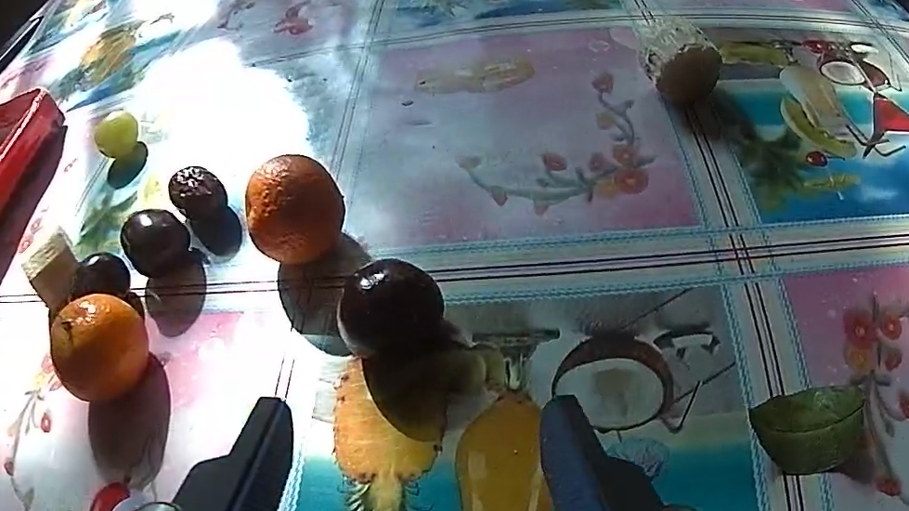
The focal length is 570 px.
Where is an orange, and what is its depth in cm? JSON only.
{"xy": [292, 202], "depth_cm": 17.4}
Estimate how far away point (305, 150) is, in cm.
23.7
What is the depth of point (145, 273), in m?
0.20
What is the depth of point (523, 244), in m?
0.18
